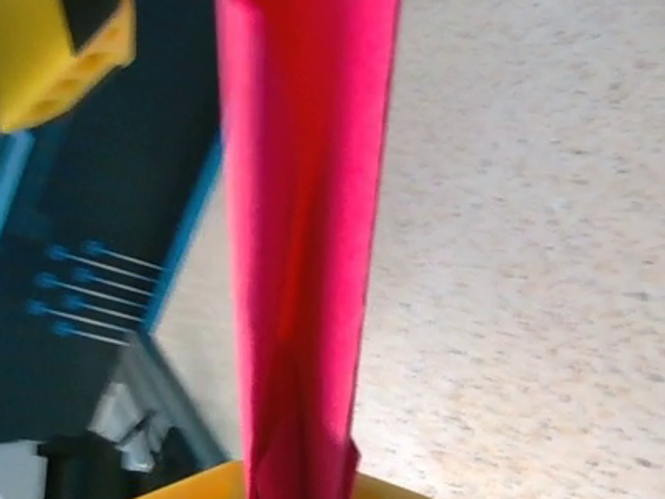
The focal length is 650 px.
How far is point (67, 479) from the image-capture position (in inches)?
19.20

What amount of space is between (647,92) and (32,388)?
2.412 feet

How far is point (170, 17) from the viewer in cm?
74.6

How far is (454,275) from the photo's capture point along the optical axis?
41.3 cm

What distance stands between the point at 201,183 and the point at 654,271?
0.597 meters

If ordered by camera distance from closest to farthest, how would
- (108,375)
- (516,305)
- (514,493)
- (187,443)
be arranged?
1. (514,493)
2. (516,305)
3. (187,443)
4. (108,375)

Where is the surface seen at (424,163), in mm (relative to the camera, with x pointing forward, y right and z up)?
(466, 64, 60)

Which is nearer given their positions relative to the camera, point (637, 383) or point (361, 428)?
point (637, 383)

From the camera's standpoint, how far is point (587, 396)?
1.056 feet

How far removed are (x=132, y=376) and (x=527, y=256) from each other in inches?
22.02

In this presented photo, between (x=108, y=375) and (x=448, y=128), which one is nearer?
(x=448, y=128)

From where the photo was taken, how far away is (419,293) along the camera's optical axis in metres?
0.432

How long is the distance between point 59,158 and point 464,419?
0.564 meters

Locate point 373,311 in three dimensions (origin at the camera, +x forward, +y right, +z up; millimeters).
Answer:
(463, 28, -44)

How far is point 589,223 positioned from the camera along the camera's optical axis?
1.145 ft

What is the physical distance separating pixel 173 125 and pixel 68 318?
0.272 metres

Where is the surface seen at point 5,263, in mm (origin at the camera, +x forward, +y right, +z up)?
(727, -381, -16)

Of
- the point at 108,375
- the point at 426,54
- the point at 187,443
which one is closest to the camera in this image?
the point at 426,54

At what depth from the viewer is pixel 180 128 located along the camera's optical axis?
31.04 inches

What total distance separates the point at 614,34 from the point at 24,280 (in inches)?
25.90

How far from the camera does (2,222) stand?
71.3 cm

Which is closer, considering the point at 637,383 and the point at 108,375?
the point at 637,383

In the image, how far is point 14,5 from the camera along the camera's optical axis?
0.159 meters
